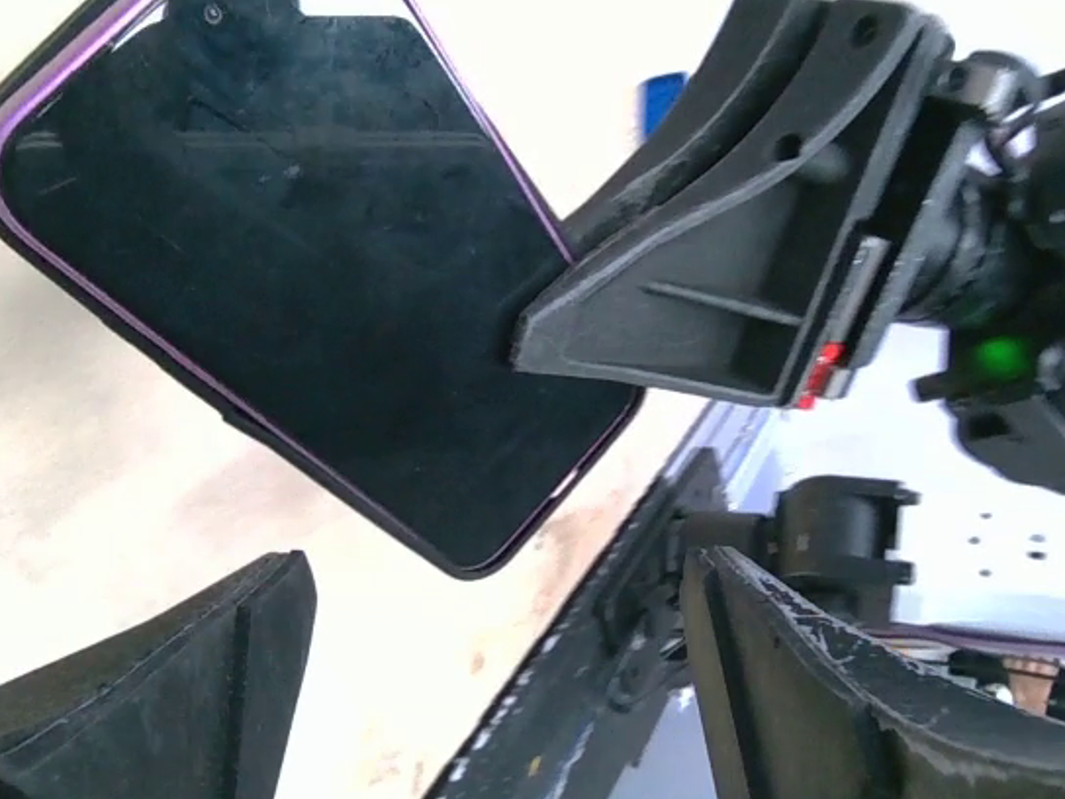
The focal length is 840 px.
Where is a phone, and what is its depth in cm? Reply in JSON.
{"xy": [241, 169], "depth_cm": 14.0}
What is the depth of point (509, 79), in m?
0.425
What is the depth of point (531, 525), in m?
0.220
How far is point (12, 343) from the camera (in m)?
0.217
